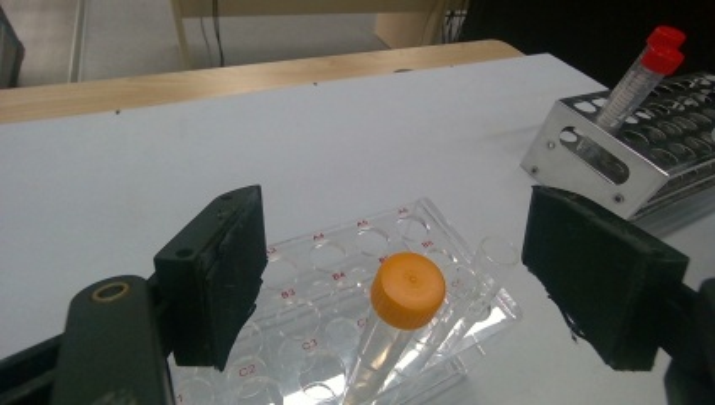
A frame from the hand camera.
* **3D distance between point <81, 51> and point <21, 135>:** 188.5 cm
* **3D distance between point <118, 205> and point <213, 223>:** 23.4 cm
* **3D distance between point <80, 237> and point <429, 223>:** 22.6 cm
